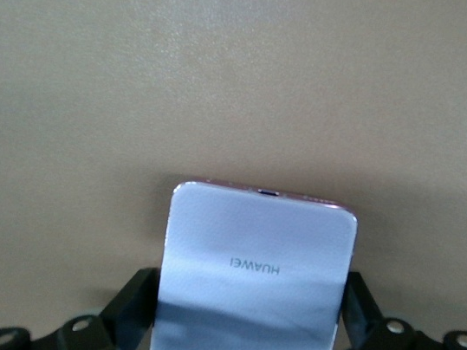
to get to the phone, which way does the gripper go and how far on each axis
Roughly is fine.
right: 4 millimetres, up: 25 millimetres, back: 32 millimetres
